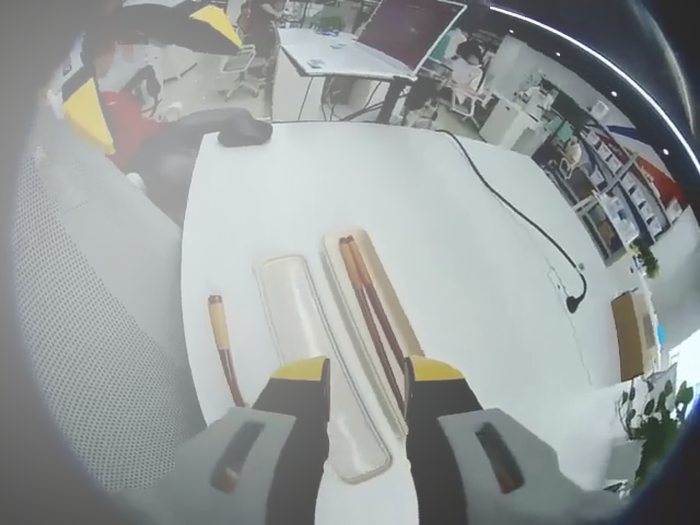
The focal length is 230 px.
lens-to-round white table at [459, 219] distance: 14 in
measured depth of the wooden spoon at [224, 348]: 7 in
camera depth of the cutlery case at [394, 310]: 9 in
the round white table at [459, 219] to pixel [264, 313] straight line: 12 in
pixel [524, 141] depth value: 119 in
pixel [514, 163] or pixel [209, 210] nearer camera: pixel [209, 210]
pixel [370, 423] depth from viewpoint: 7 in
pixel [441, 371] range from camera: 3 in
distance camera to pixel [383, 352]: 8 in
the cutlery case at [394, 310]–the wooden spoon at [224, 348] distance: 7 in
